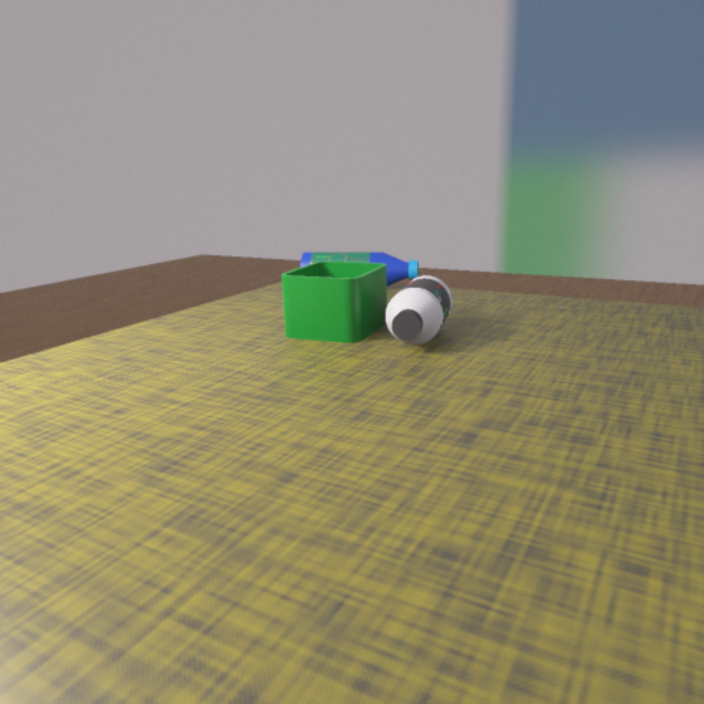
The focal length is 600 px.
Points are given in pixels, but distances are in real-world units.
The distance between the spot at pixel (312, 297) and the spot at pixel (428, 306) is 5.0 inches.
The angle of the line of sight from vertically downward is 73 deg.
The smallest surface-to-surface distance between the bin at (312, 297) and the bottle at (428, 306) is 0.8 inches.
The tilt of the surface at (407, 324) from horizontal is 90 deg.
